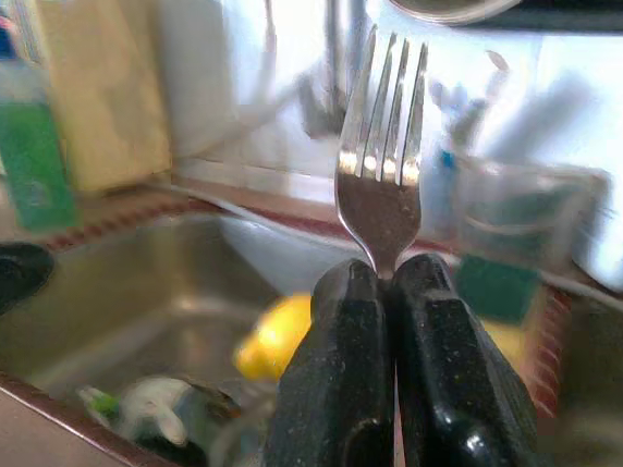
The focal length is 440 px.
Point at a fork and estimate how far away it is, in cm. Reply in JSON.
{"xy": [378, 171], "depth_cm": 11.9}
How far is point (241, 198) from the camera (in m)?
0.590
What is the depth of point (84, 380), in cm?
46.3
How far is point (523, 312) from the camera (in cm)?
28.3
